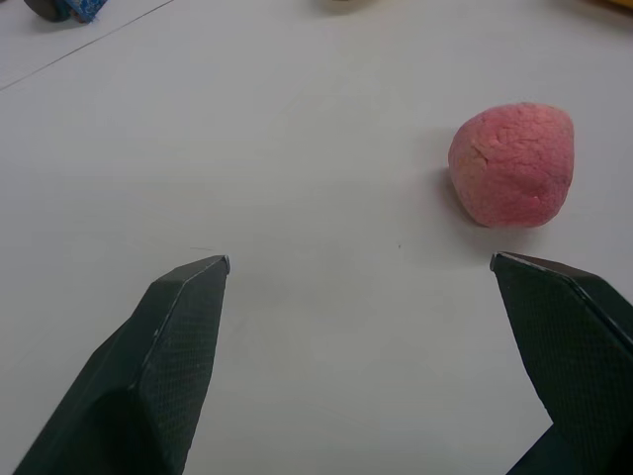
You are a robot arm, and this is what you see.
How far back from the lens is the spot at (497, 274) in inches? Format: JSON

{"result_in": 3.8}

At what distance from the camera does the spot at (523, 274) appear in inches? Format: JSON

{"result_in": 3.4}

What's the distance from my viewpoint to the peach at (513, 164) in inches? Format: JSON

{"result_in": 7.1}

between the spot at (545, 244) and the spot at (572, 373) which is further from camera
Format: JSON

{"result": "spot at (545, 244)"}

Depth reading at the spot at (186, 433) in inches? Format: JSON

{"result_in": 2.7}

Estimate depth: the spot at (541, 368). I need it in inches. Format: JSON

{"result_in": 3.1}

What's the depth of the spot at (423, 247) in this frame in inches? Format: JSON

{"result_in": 8.2}

